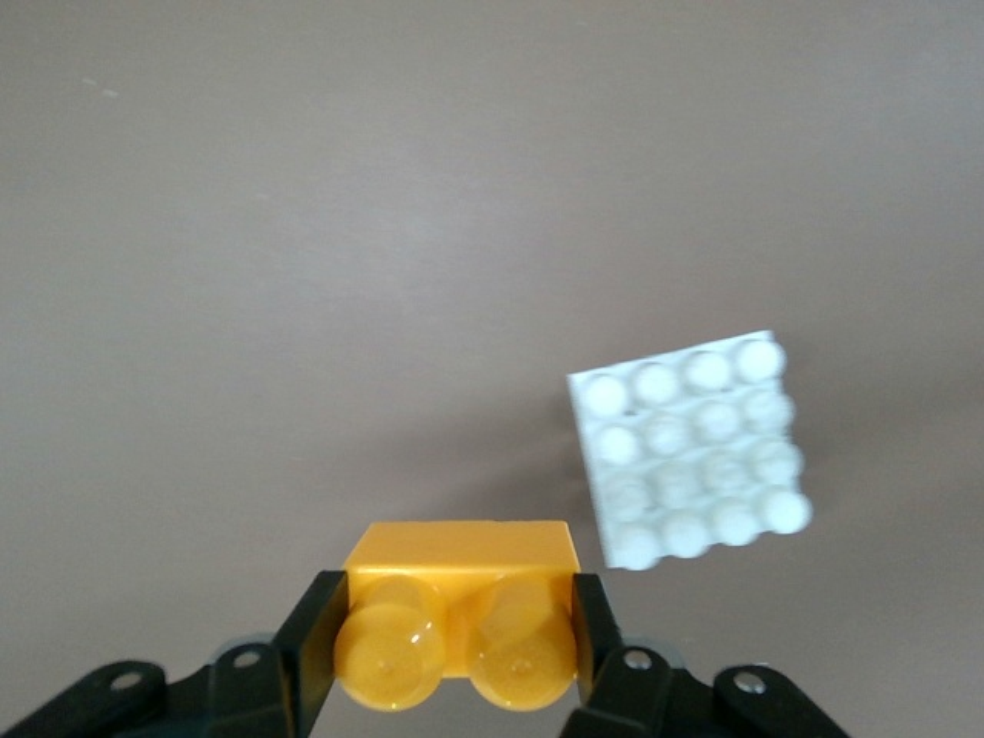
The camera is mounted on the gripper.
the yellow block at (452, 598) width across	5.1 cm
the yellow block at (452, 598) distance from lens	14.7 cm
